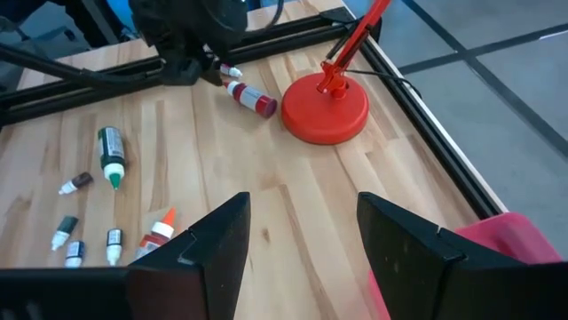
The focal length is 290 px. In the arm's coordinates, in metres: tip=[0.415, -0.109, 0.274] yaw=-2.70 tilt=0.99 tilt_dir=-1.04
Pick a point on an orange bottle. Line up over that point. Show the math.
Orange bottle: at (158, 236)
Where the gripper would land: (324, 315)
Error right in the image ≈ -0.207 m
Error up in the image ≈ 0.088 m
Image right, in the arm's axes = (cos(yaw), sin(yaw)) = (cos(-2.70), sin(-2.70)) = (-0.904, -0.427)
Image up, in the arm's axes = (-sin(yaw), cos(yaw)) = (0.427, -0.904)
Move = error right * image right + error up * image up = -0.207 * (-0.904, -0.427) + 0.088 * (0.427, -0.904) = (0.225, 0.009) m
New position = tip + move = (0.415, -0.109) + (0.225, 0.009) = (0.640, -0.100) m
Distance to move = sqrt(0.225^2 + 0.009^2) = 0.225 m
Lined up before moving (within 0.02 m)? 0.225 >= 0.02, so no
